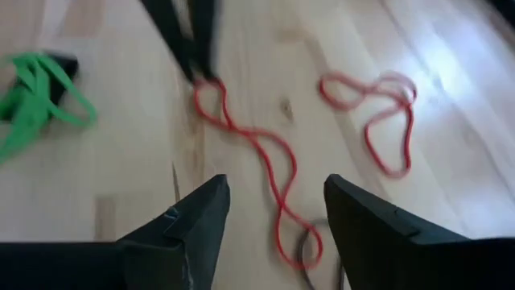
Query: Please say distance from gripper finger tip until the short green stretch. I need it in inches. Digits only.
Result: 5.9
